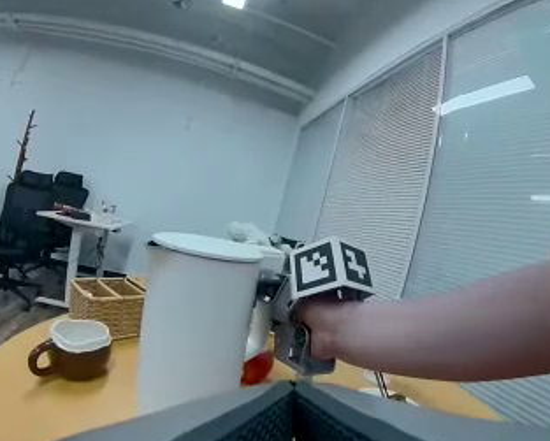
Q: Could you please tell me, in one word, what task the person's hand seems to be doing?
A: Gripping
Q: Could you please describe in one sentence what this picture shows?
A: An arm reaches in from the right, holding a device with a black-and-white marker cube above a table in an office-like room, with a tall white container, a brown cup and a wicker basket nearby.
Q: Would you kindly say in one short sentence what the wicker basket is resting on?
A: The wicker basket is on the table.
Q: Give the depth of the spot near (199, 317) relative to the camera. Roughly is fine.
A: Around 27 cm
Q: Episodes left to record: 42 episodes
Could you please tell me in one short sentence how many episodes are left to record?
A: There are 42 episodes left to record.
